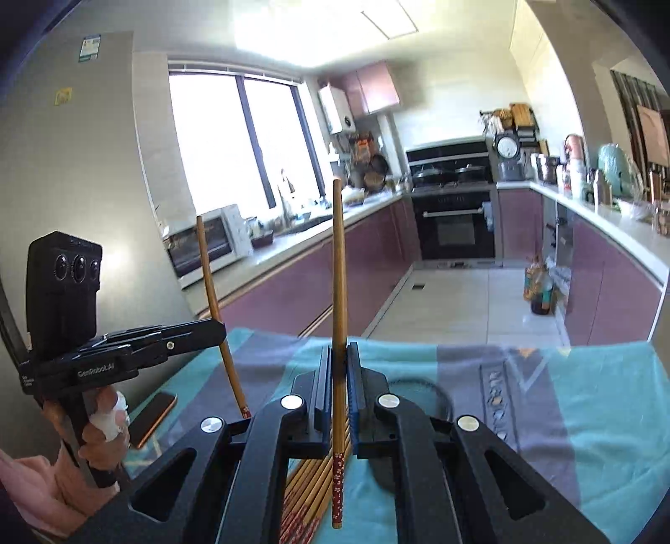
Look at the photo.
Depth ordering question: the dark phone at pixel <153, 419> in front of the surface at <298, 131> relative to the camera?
yep
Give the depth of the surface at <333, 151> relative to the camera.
Around 211.2 centimetres.
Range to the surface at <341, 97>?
It's about 205.1 centimetres away.
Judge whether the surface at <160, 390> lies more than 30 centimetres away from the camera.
yep
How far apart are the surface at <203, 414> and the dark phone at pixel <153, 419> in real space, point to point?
Around 11.8 centimetres, point to point.
